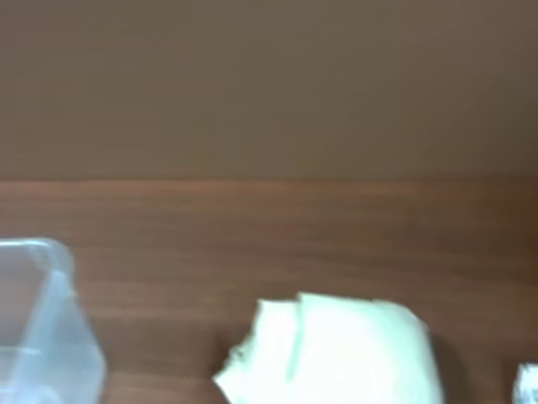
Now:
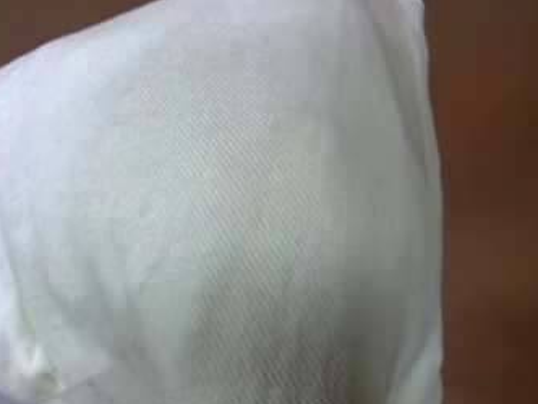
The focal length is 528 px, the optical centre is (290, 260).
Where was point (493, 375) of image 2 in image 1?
hidden
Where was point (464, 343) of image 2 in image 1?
hidden
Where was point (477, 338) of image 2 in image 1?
hidden
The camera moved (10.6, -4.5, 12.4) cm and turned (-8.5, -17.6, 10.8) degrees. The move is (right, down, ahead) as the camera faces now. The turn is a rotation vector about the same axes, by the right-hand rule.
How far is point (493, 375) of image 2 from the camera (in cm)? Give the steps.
Match in image 1: hidden, so can't triangulate
Depth: about 26.4 cm
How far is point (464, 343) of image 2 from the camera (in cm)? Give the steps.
Match in image 1: hidden, so can't triangulate
Depth: about 27.7 cm
